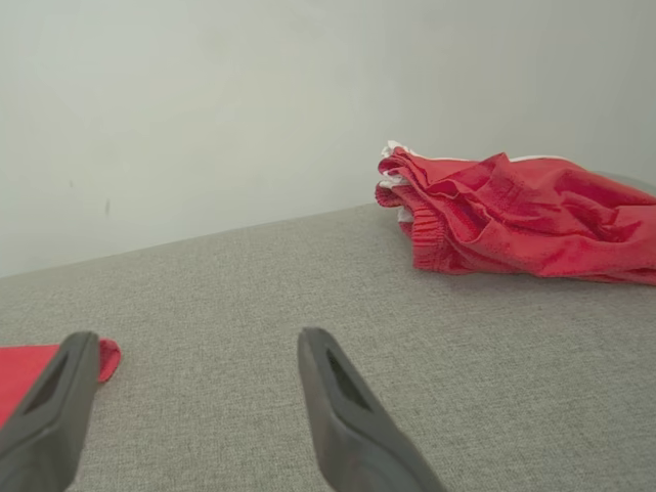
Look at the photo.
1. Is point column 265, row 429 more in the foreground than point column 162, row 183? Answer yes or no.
yes
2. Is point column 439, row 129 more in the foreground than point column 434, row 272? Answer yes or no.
no
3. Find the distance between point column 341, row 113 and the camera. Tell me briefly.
The range from the camera to point column 341, row 113 is 0.597m.
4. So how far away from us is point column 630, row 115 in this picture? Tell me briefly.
Point column 630, row 115 is at a depth of 0.669m.
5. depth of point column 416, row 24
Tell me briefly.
Relative to the camera, point column 416, row 24 sits at a depth of 0.583m.
